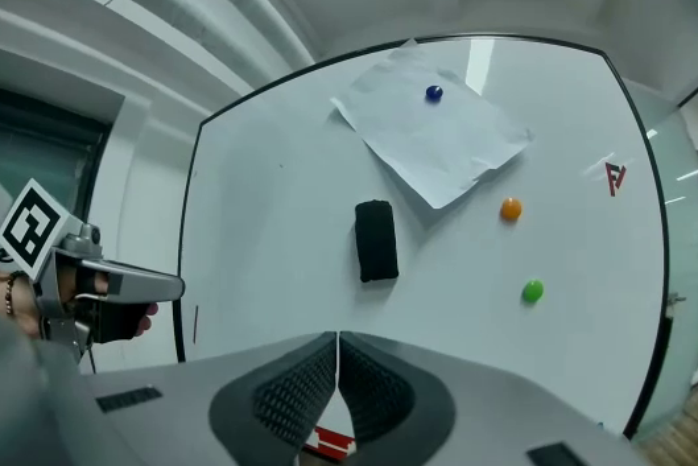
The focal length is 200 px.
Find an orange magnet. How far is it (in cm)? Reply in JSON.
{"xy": [511, 207], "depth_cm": 22.3}
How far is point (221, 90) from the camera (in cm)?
75.7
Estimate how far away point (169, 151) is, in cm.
64.0
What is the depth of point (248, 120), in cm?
47.4
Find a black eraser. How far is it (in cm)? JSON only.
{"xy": [374, 218], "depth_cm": 27.3}
